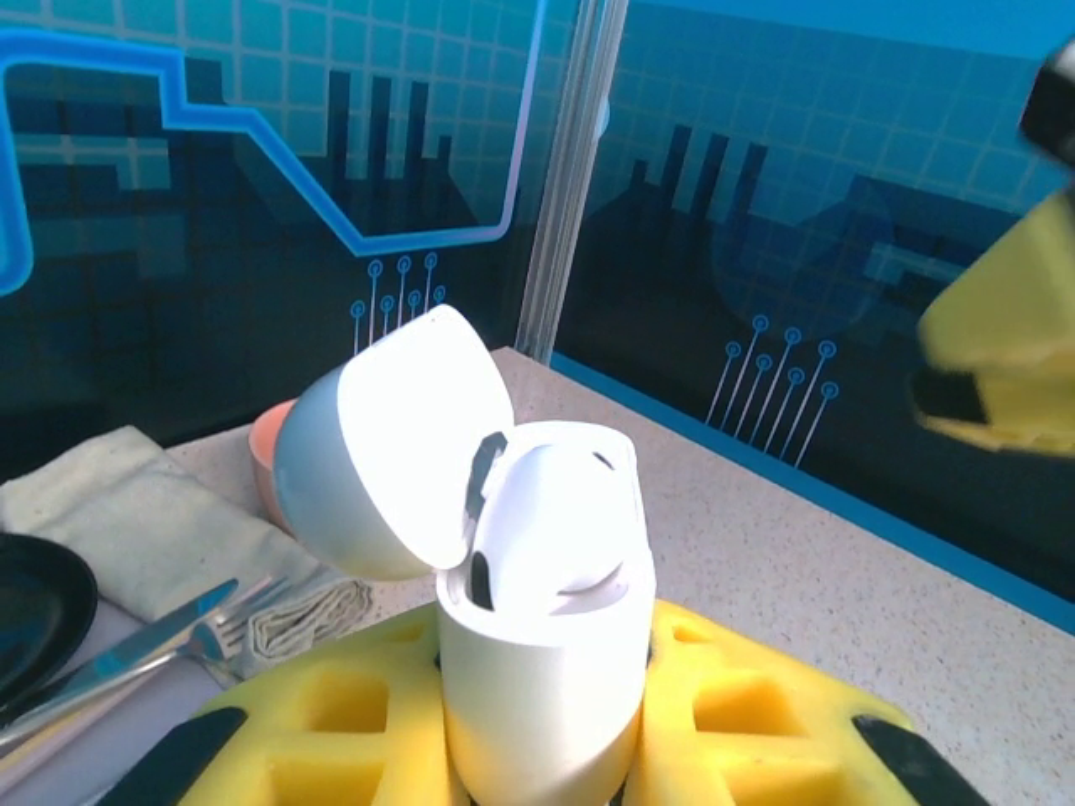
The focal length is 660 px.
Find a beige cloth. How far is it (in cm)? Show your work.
Position in the image: (158, 538)
Opposite edges: (139, 616), (219, 498)
Apparent size = √((219 − 139)² + (616 − 498)²) = 143 px
Actual size ≈ 8.6 cm
Depth = focal length × actual size / apparent size = 660 × 8.6 / 143 = 39.7 cm
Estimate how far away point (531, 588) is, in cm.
6.0
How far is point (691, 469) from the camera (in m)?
0.656
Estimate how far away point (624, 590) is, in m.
0.061
